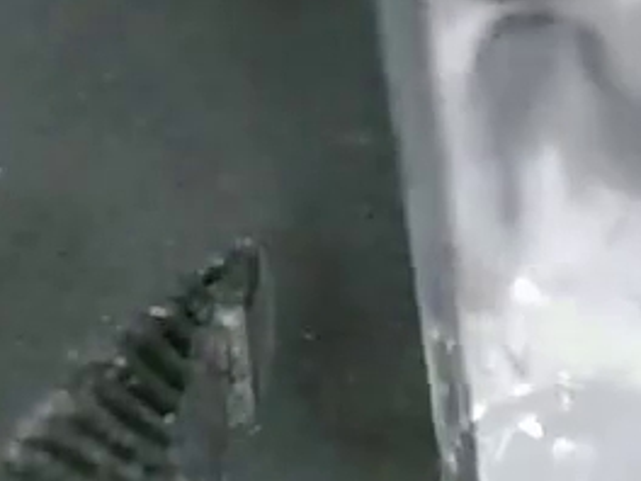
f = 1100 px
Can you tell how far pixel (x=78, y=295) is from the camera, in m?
0.176 meters
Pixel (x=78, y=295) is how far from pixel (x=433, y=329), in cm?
5.6 centimeters
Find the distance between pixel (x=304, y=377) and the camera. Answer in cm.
18.4 centimeters
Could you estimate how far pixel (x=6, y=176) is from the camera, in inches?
6.5 inches
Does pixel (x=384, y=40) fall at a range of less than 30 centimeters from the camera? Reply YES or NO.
YES
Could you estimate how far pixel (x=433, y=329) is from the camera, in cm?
17.7 centimeters
